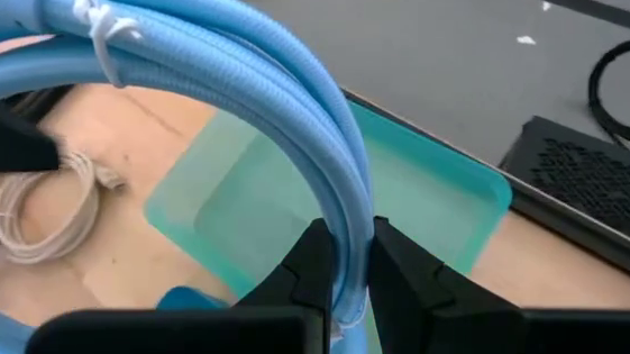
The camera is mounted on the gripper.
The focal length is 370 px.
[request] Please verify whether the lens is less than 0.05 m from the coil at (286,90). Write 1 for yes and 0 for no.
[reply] 0
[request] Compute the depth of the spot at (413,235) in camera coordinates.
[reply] 33.2 cm, roughly.
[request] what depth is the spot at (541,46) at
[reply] Estimated at 128.7 cm.
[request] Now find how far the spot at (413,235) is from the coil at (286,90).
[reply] approx 28.4 cm
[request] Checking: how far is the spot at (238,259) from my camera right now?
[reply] The camera is 35.6 cm from the spot at (238,259).
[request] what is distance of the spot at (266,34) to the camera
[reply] The depth is 7.3 cm.
